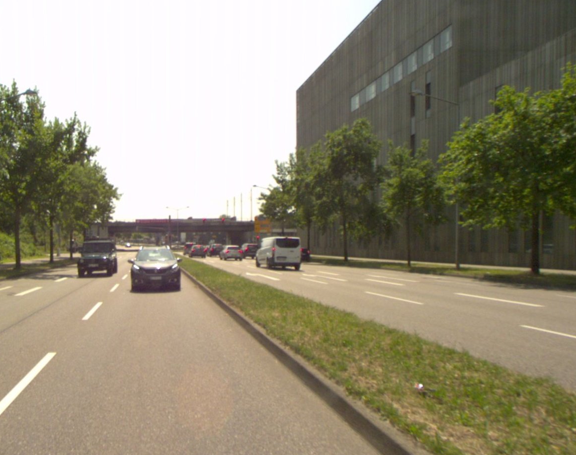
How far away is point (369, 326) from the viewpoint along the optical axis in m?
9.21

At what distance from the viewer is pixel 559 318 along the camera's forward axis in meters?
12.1

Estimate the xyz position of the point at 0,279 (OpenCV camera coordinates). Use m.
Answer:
(-13.88, 2.49, 19.02)

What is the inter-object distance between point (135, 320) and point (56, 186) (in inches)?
961

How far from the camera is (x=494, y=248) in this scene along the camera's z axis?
37335 mm

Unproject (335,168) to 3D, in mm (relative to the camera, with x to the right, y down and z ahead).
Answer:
(3198, -4821, 40739)

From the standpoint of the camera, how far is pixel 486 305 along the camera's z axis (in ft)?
46.3

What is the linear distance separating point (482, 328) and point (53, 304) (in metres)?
10.4

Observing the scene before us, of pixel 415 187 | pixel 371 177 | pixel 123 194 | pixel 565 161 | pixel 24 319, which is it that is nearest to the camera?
pixel 24 319

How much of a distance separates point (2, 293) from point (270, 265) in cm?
1647

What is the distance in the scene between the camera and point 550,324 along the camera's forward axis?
11.0 metres

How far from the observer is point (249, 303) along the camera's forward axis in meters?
10.6

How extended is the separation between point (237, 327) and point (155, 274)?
802cm

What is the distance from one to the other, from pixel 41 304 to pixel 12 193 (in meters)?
20.5

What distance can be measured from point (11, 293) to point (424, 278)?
65.0ft

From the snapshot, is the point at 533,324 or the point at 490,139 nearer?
the point at 533,324

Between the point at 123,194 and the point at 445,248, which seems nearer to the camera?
the point at 445,248

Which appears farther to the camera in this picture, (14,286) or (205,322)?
(14,286)

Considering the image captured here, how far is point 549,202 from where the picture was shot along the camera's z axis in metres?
26.5

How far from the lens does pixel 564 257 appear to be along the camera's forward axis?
32.1 metres

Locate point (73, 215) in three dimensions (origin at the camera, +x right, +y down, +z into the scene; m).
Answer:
(-19.28, -1.18, 37.27)

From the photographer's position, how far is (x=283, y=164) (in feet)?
176

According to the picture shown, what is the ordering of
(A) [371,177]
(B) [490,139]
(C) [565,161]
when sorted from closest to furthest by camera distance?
1. (C) [565,161]
2. (B) [490,139]
3. (A) [371,177]
